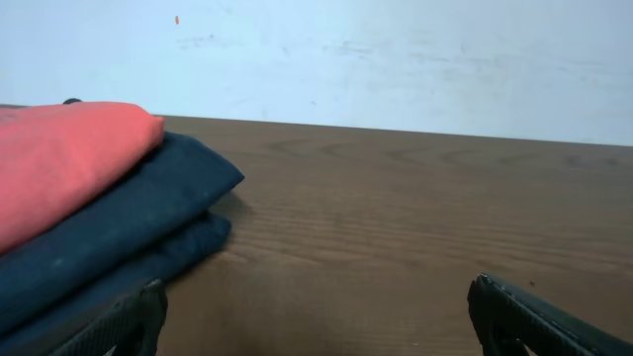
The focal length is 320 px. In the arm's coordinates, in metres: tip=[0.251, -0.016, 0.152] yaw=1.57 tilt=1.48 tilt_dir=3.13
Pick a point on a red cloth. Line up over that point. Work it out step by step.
Red cloth: at (71, 144)
Going straight down, the gripper lands: below the image
Offset right in the image ≈ -0.180 m
Offset up in the image ≈ 0.150 m
Image right, in the arm's axes = (cos(yaw), sin(yaw)) = (cos(1.57), sin(1.57)) = (0.001, 1.000)
Image up, in the arm's axes = (-sin(yaw), cos(yaw)) = (-1.000, 0.001)
Move = offset right · image right + offset up · image up = -0.180 · (0.001, 1.000) + 0.150 · (-1.000, 0.001) = (-0.150, -0.180) m
Target = tip + move = (0.251, -0.016) + (-0.150, -0.180) = (0.101, -0.196) m
Length of the move = √((-0.150)² + (-0.180)²) = 0.234 m
Lined up to begin with (within 0.02 m)? 0.234 ≥ 0.02, so no
